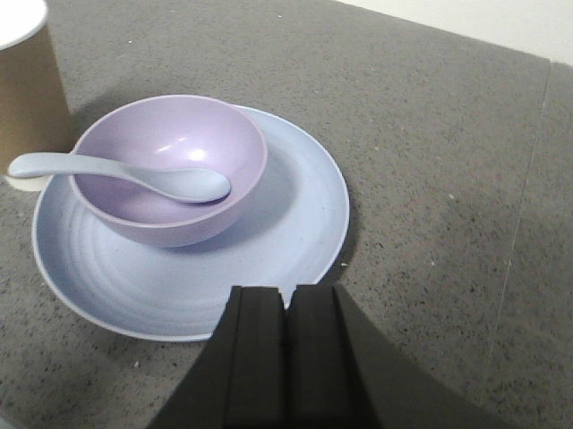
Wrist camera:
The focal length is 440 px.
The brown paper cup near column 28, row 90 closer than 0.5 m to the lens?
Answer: yes
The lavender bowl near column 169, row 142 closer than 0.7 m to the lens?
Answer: yes
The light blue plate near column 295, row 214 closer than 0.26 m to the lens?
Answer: no
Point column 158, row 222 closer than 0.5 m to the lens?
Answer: yes
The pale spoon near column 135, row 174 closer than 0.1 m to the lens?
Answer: no
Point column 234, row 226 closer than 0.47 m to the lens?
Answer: yes
